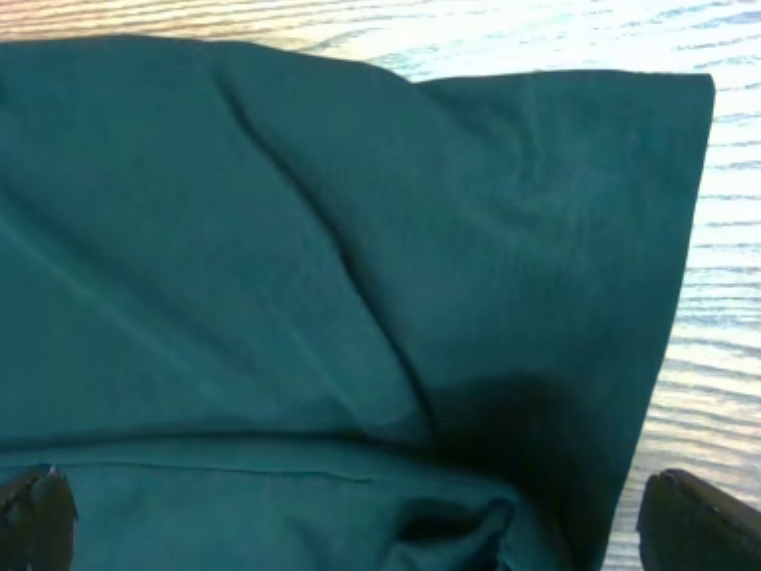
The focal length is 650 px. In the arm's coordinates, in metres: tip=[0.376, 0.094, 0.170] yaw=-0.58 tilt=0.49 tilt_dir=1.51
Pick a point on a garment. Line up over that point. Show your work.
Garment: at (262, 280)
Going straight down, the gripper lands at: (467, 348)
Error right in the image ≈ -0.092 m
Error up in the image ≈ 0.027 m
Image right, in the arm's axes = (cos(yaw), sin(yaw)) = (cos(-0.58), sin(-0.58)) = (0.836, -0.548)
Image up, in the arm's axes = (-sin(yaw), cos(yaw)) = (0.548, 0.836)
Move = error right × image right + error up × image up = -0.092 × (0.836, -0.548) + 0.027 × (0.548, 0.836) = (-0.062, 0.073) m
Goal = tip + move = (0.376, 0.094) + (-0.062, 0.073) = (0.314, 0.167) m
Distance to move = √((-0.062)² + 0.073²) = 0.096 m
Already lined up (within 0.02 m)? 0.096 ≥ 0.02, so no
